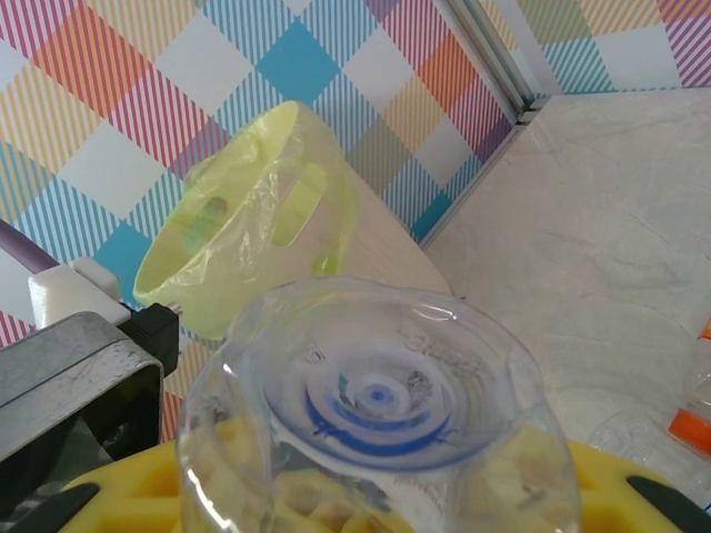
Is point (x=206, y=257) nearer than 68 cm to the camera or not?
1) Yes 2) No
1)
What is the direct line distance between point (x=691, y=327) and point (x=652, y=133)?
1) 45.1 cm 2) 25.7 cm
2)
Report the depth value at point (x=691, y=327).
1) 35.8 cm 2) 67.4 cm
1)
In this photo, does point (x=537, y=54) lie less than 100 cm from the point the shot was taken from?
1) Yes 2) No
1)
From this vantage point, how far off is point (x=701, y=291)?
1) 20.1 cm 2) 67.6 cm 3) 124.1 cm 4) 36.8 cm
4)
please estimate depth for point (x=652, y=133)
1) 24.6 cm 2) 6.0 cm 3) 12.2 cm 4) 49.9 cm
4)
